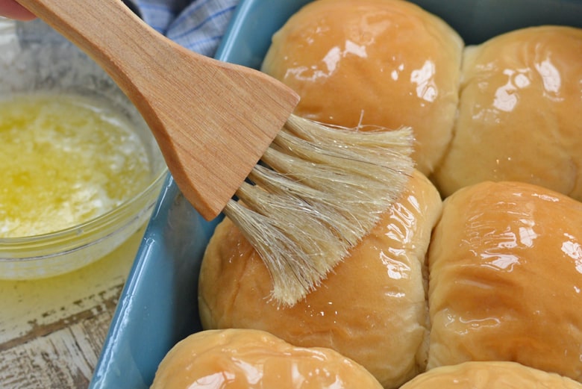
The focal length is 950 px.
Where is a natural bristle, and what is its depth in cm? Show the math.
Location: (318, 198)
Opposite edges: (262, 257), (404, 128)
Apparent size = sqrt((404 - 262)**2 + (257 - 128)**2) = 192 px
True size ~ 6.1 cm
Distance from the camera = focal length * true size / apparent size = 950 * 6.1 / 192 = 30.2 cm
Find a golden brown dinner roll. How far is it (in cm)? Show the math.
Location: (254, 365)
Opposite edges: (163, 361), (380, 385)
Apparent size = sqrt((380 - 163)**2 + (385 - 361)**2) = 218 px
True size ~ 6.3 cm
Distance from the camera = focal length * true size / apparent size = 950 * 6.3 / 218 = 27.5 cm
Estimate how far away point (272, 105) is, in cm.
30.3
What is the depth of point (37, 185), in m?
0.364
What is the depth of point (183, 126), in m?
0.292
